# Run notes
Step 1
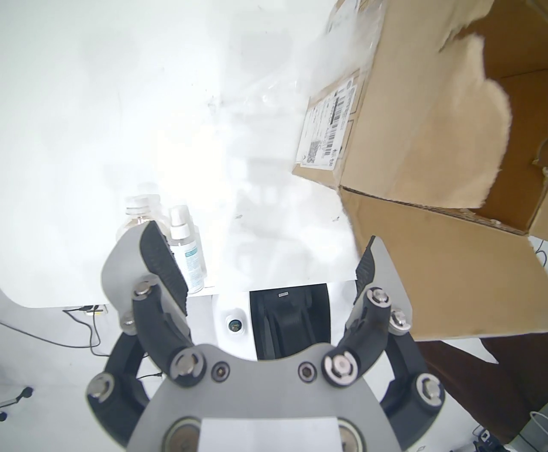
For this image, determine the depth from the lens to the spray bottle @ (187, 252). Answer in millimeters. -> 311
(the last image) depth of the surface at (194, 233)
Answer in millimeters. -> 339
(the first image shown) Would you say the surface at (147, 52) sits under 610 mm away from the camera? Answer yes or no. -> yes
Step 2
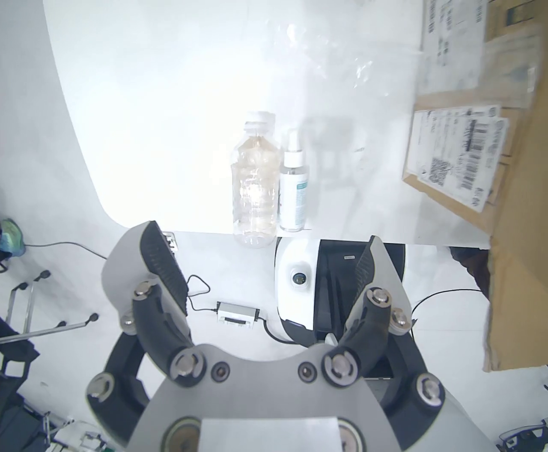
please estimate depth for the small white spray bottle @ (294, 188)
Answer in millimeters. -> 278
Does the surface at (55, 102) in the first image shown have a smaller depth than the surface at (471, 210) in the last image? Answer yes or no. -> no
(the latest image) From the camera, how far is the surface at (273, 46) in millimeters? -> 232
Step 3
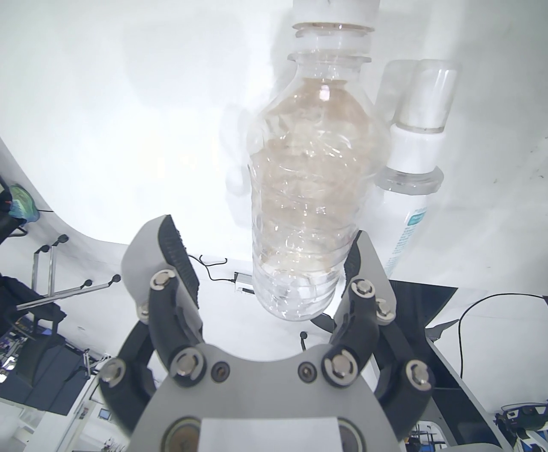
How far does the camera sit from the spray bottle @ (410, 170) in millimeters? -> 101
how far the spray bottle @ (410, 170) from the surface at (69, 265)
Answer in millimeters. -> 2427
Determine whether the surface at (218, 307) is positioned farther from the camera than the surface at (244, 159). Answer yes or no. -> yes
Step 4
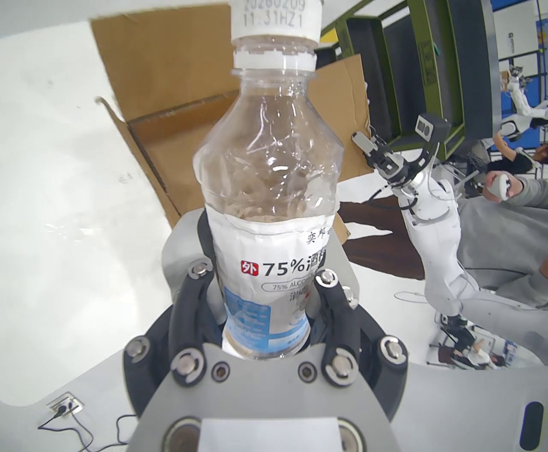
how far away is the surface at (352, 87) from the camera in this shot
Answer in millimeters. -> 378
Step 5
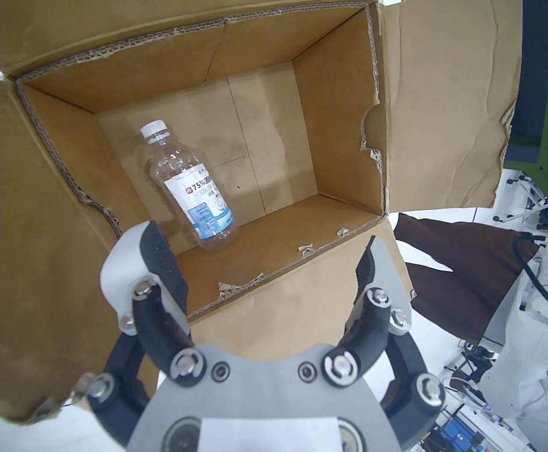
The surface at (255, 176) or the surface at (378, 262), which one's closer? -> surface at (378, 262)
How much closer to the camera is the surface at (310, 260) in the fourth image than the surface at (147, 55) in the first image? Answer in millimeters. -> 158
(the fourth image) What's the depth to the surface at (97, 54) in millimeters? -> 335
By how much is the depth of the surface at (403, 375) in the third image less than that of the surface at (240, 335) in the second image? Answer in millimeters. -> 1411
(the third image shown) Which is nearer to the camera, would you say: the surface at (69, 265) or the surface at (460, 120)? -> surface at (460, 120)
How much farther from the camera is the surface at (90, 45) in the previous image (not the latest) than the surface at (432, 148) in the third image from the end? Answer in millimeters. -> 234
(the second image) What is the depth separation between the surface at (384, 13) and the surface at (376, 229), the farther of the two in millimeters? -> 132
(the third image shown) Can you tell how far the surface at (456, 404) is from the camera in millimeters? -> 441
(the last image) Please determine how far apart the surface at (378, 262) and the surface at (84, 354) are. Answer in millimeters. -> 164
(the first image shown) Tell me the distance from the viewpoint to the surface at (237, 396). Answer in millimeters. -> 52
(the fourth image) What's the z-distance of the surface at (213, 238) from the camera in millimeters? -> 96
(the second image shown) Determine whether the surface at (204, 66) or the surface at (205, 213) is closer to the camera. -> surface at (204, 66)
